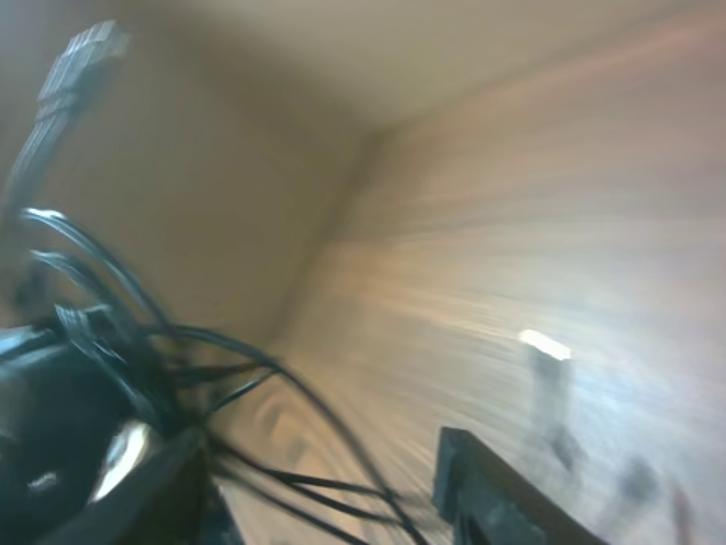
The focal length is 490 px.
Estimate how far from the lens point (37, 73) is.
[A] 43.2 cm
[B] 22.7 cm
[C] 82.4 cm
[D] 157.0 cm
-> C
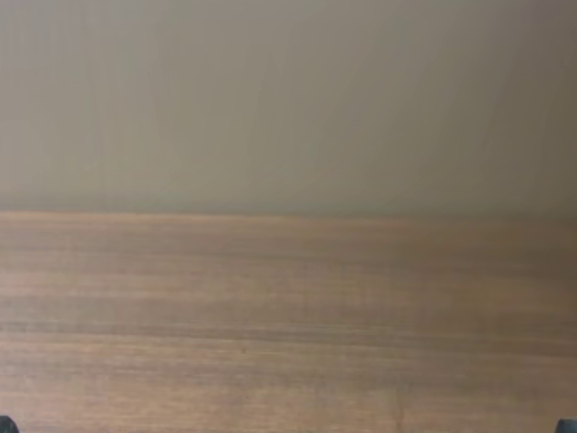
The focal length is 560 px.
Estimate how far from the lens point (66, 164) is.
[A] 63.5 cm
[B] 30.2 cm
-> A
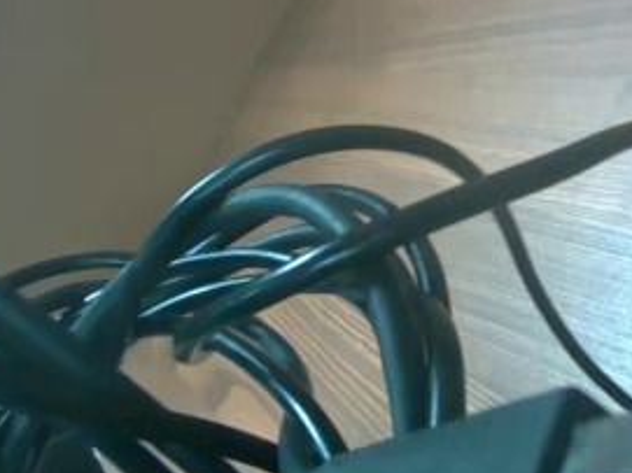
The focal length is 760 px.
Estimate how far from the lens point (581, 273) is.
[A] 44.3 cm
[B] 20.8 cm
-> A
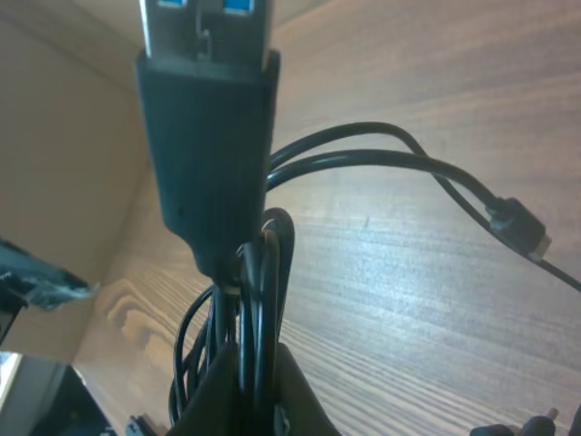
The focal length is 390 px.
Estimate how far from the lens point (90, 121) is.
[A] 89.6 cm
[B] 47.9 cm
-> A
